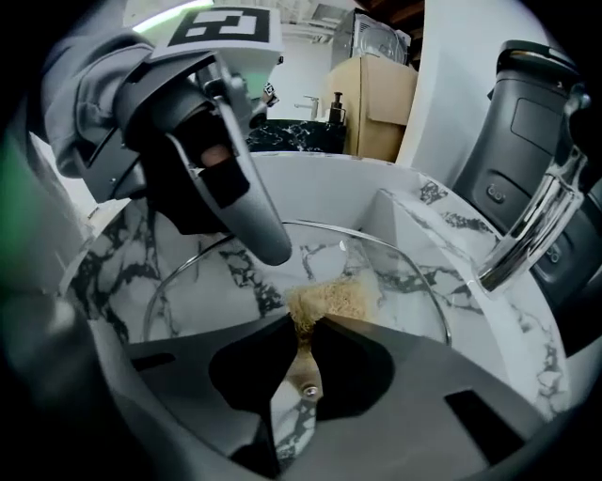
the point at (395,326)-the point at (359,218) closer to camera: the point at (395,326)
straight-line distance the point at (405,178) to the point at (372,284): 19.8 cm
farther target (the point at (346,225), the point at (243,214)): the point at (346,225)
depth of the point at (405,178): 20.6 cm
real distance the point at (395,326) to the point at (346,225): 19.7 cm
